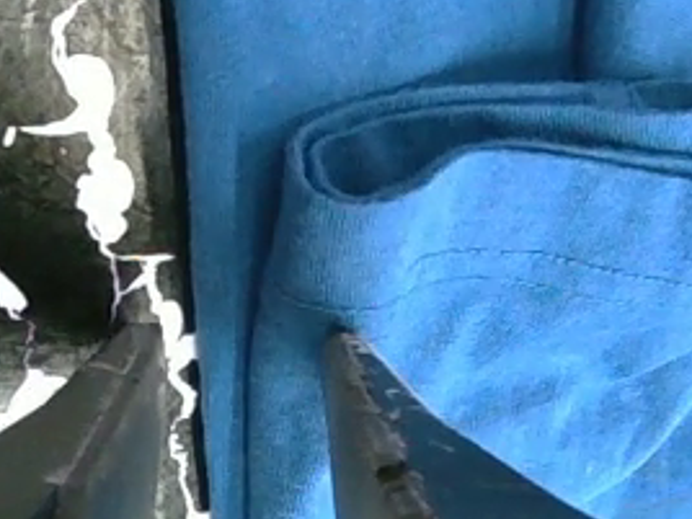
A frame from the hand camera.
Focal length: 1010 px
Query: Need the farther of the spot at x=138, y=52 and the spot at x=649, y=334 from the camera.
Result: The spot at x=649, y=334
Query: What is the depth value of the spot at x=329, y=313?
Result: 6.1 inches
Query: If I drew a straight line from the spot at x=649, y=334 to the spot at x=55, y=404, how long would it be?
Result: 5.2 inches
Query: Depth comparison between the spot at x=672, y=9 and the spot at x=339, y=414: which is farther?
Result: The spot at x=672, y=9
Query: Guess how far the spot at x=55, y=404 is from the lens.
Result: 4.3 inches
Query: How far does the camera sit from the spot at x=107, y=19?
Result: 5.0 inches
